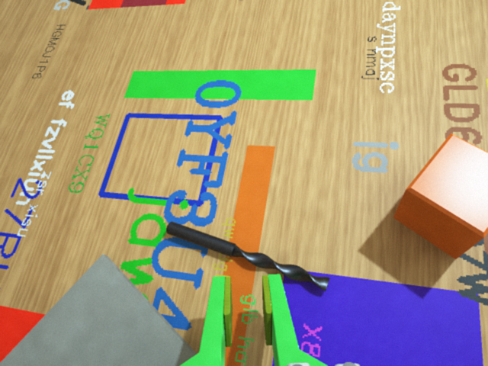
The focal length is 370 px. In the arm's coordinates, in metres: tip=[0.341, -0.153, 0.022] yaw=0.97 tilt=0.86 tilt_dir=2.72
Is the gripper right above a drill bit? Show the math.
Drill bit: pixel (237, 252)
Going straight down, the gripper lands at: (256, 298)
Gap right in the picture ≈ -0.007 m
Gap up in the picture ≈ 0.022 m
Picture right, in the arm's axes = (cos(yaw), sin(yaw)) = (cos(0.97), sin(0.97)) = (0.565, 0.825)
Picture up, in the arm's axes = (-sin(yaw), cos(yaw)) = (-0.825, 0.565)
Move = gap right × picture right + gap up × picture up = -0.007 × (0.565, 0.825) + 0.022 × (-0.825, 0.565) = (-0.022, 0.007) m
Goal = tip + move = (0.341, -0.153) + (-0.022, 0.007) = (0.319, -0.146) m
Distance to move = √((-0.022)² + 0.007²) = 0.023 m
Lined up (within 0.02 m)? 0.023 ≥ 0.02, so no
